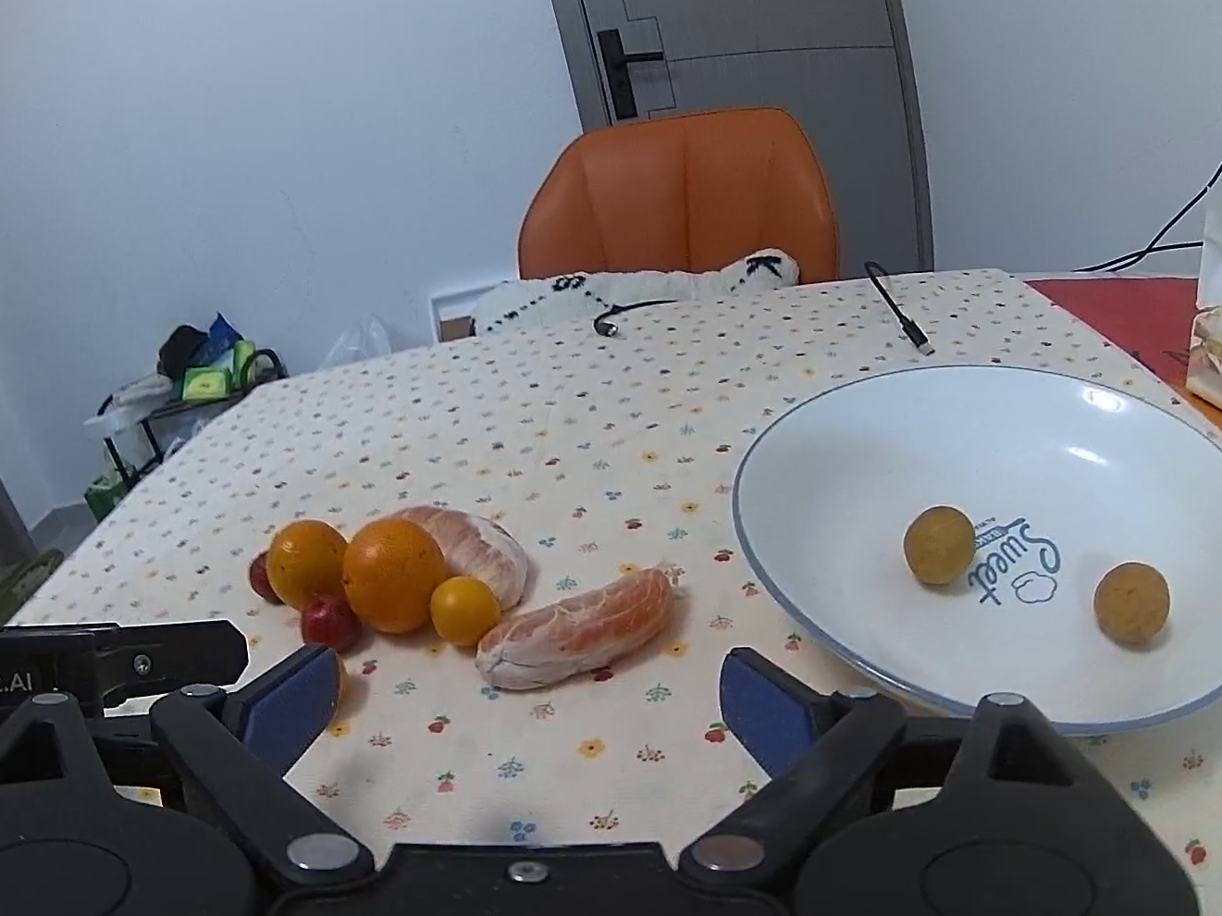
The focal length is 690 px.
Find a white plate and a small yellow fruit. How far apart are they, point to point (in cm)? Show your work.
White plate: at (1070, 476), depth ≈ 22.0 cm
Small yellow fruit: at (463, 606), depth ≈ 24.0 cm
Offset across the image ≈ 25.0 cm
Depth offset = 24.0 - 22.0 = 2.0 cm
Total distance = sqrt(offset across the image^2 + depth offset^2) = sqrt(25.0^2 + 2.0^2) = 25.1 cm
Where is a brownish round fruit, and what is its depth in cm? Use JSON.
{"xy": [942, 535], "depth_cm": 19.5}
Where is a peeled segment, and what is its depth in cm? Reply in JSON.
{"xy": [479, 548], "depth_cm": 27.6}
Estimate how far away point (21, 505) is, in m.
2.279
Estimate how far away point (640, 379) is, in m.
0.432
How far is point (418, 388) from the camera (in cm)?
51.8
